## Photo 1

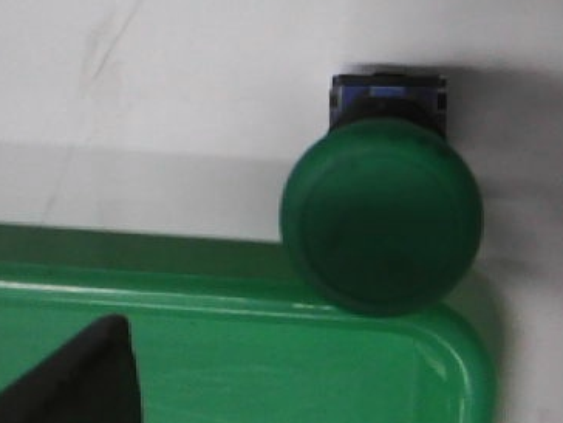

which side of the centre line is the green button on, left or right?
Right
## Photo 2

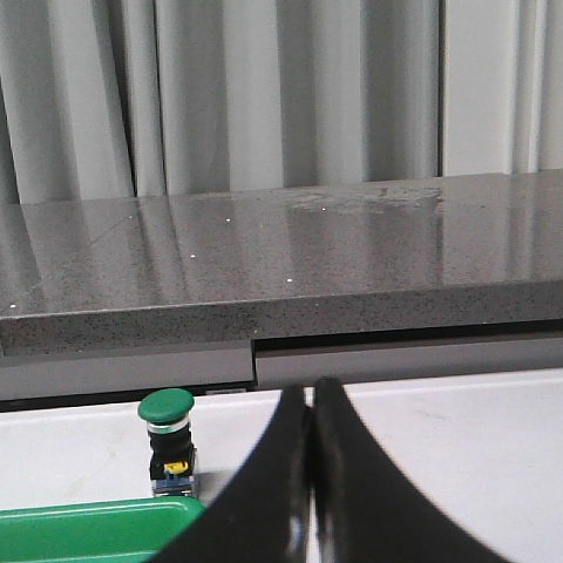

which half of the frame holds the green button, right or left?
Left
